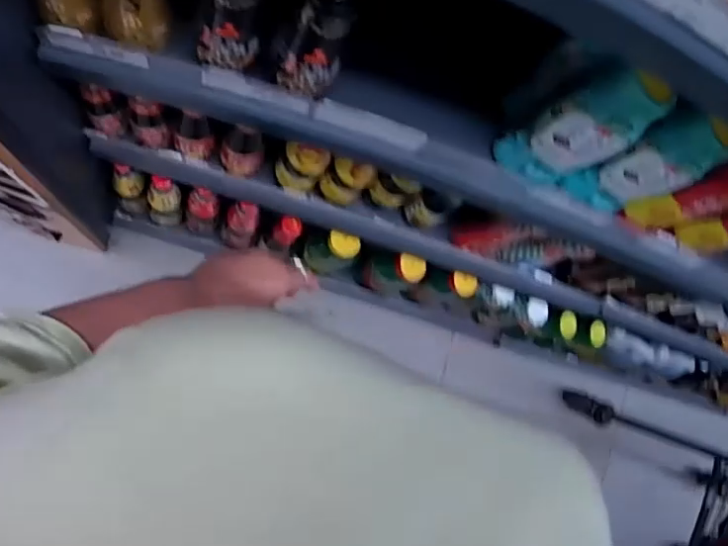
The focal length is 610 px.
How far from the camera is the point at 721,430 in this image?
162.3cm

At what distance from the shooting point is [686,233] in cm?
61.8

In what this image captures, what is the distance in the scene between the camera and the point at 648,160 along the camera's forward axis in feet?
1.665

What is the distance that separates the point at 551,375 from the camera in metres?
1.474

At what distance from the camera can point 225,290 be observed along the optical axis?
1.540ft

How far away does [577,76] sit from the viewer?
0.464 metres

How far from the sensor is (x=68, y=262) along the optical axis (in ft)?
4.476

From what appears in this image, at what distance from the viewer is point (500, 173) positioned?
60.4 cm

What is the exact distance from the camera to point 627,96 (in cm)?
42.0

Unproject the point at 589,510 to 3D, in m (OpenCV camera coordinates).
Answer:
(0.100, 0.096, 0.227)
